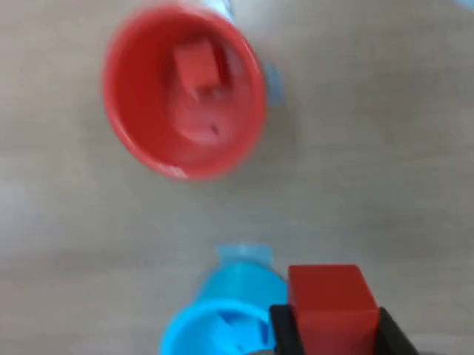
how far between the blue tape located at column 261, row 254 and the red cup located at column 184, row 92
approx. 139 millimeters
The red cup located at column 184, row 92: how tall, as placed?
approx. 80 millimeters
